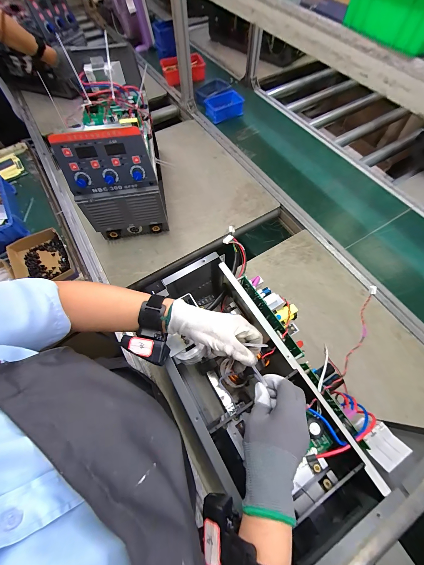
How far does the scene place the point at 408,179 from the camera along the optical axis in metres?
0.814

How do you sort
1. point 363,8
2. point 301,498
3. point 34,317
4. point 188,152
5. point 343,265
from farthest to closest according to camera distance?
point 188,152 > point 343,265 > point 363,8 > point 301,498 > point 34,317

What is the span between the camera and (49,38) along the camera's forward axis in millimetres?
788

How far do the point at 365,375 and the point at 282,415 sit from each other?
0.374 metres

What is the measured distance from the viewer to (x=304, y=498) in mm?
317

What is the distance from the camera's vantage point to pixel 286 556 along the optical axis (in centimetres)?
22.1

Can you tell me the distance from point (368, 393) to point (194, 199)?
0.711 meters

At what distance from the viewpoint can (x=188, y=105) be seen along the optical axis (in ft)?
3.262

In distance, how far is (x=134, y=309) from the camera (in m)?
0.332

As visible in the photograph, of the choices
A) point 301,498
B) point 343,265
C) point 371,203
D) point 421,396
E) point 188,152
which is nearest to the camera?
point 301,498

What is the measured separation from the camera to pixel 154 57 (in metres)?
1.160

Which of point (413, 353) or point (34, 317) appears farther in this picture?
point (413, 353)

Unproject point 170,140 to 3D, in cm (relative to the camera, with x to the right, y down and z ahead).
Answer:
(-16.4, -56.0, 89.6)

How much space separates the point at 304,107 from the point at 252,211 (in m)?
0.774

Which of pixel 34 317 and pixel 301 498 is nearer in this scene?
pixel 34 317

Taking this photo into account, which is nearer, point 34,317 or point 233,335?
point 34,317

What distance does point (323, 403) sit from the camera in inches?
13.15

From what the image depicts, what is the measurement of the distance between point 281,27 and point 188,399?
2.686ft

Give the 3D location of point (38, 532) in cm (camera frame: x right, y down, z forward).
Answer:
(-10.7, 15.5, 14.1)

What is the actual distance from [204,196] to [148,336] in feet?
1.893

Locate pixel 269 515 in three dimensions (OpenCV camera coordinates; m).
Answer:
(0.057, 0.232, 0.226)

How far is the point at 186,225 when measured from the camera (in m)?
0.719

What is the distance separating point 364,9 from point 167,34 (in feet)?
3.229
